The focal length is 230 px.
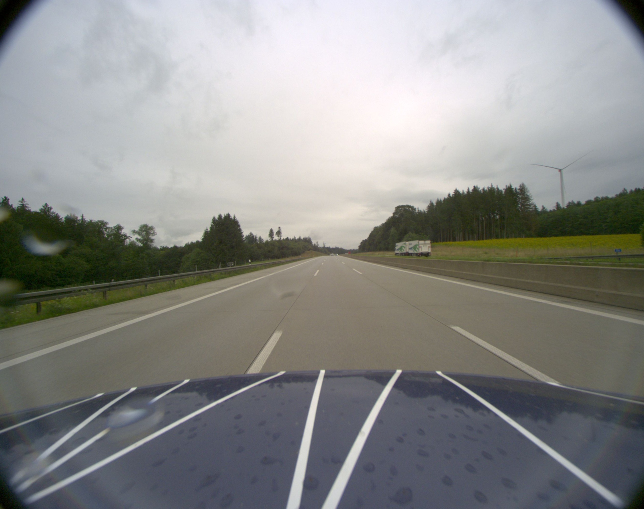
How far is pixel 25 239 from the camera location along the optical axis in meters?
63.0

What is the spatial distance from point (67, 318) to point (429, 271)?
18407 mm

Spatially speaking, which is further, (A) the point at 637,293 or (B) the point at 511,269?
(B) the point at 511,269

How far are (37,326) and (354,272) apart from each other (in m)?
17.0

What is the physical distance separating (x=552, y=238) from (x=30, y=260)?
512ft

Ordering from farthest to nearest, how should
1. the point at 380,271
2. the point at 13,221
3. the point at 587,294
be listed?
the point at 13,221
the point at 380,271
the point at 587,294

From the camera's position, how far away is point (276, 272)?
22017 millimetres

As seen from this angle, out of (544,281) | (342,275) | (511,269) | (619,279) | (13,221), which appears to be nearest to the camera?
(619,279)

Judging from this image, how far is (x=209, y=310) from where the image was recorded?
735cm

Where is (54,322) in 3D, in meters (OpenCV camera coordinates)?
(-7.72, 1.87, 6.50)

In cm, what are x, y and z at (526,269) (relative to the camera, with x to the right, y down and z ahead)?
(770, 47, 858)

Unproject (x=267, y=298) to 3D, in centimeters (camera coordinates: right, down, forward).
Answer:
(-223, 164, 902)

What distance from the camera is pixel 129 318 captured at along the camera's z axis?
6691mm

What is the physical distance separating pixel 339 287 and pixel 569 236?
10094cm

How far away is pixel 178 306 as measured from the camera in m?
8.03

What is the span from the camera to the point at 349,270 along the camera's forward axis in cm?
2175

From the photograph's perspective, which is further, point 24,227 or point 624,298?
point 24,227

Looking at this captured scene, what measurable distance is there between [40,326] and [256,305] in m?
5.61

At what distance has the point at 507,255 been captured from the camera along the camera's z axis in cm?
3633

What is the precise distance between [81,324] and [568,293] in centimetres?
1423

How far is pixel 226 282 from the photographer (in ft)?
49.2

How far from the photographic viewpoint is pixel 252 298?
29.8 feet

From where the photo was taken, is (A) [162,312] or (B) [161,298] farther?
(B) [161,298]
